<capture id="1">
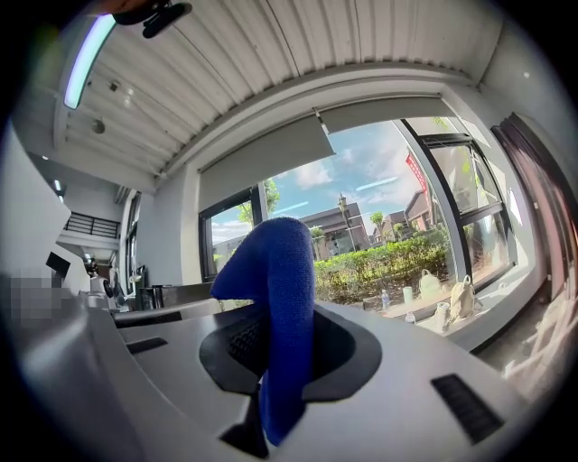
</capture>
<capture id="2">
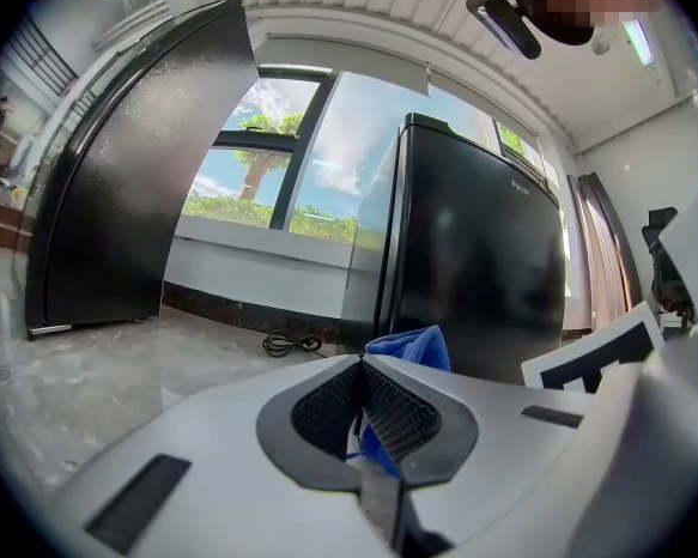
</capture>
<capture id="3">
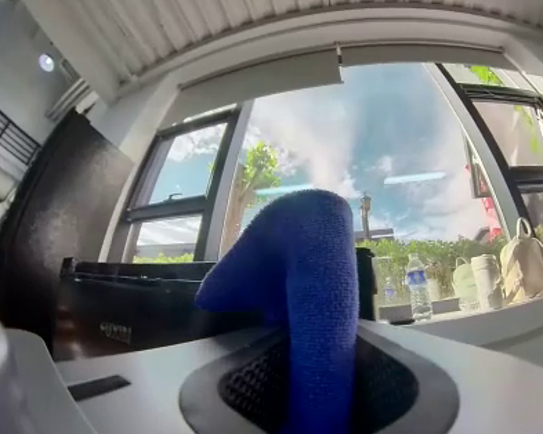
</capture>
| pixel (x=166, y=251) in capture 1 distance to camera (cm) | 137.6 |
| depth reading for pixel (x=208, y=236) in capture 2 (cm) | 61.3 |
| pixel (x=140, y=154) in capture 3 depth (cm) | 178.0 |
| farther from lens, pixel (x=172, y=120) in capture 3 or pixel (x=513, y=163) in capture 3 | pixel (x=172, y=120) in capture 3 |
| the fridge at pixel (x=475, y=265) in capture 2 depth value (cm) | 19.4 |
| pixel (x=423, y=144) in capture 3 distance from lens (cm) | 103.3 |
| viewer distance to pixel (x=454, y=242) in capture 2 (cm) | 19.1 |
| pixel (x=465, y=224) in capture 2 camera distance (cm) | 19.4 |
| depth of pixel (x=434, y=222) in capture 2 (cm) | 19.0 |
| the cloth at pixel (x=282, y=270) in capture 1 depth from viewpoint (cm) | 7.8 |
